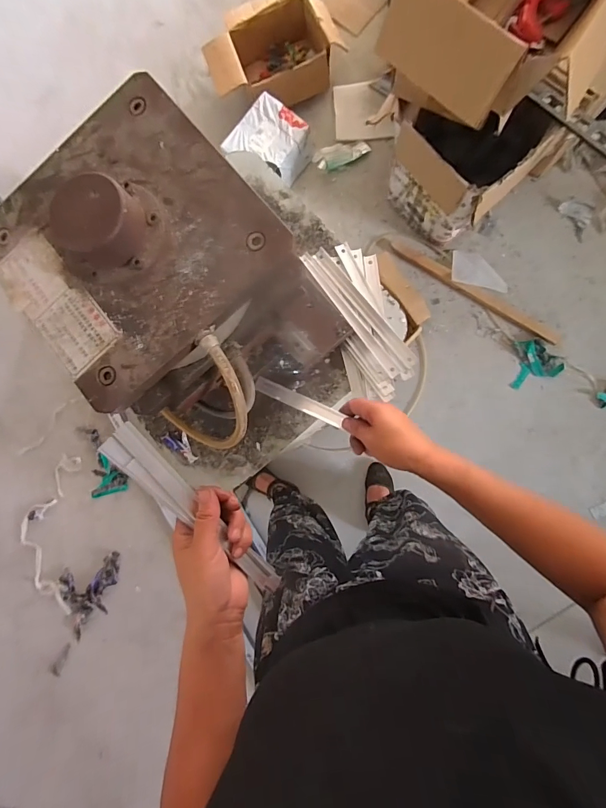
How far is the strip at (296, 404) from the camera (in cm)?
52.0
